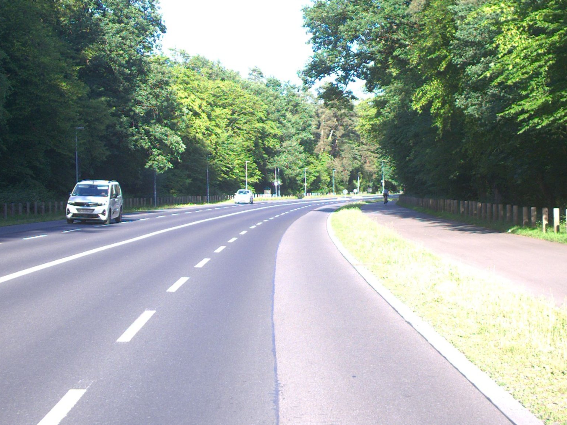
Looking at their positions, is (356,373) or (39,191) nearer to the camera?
(356,373)

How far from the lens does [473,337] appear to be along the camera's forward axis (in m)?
12.9

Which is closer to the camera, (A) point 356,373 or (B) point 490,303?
(A) point 356,373

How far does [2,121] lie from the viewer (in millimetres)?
61152

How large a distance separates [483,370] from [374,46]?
49.3 meters

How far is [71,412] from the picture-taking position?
8470 millimetres

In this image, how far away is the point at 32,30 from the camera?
68.8 m

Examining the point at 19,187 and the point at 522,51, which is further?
the point at 19,187

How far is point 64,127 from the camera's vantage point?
2790 inches

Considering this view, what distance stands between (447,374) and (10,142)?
202 feet

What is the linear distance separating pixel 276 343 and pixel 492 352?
2.07 metres

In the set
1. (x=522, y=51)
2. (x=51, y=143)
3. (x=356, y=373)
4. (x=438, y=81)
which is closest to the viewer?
(x=356, y=373)

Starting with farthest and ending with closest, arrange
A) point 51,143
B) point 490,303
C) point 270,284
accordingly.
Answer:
point 51,143 → point 270,284 → point 490,303

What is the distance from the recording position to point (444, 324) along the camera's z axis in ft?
46.4

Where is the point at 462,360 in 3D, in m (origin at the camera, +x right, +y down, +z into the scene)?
(1.59, 1.31, 11.23)

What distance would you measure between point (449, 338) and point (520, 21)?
67.5 feet

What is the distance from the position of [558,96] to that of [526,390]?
2239 cm

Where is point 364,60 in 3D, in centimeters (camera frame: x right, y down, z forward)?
(453, -845, 7031)

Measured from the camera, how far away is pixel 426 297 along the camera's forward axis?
17464mm

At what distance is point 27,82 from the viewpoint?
236 feet

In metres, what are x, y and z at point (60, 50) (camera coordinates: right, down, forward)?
(-13.01, -9.37, 73.02)

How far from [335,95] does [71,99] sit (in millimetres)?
14923

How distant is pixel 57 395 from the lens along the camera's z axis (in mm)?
9130
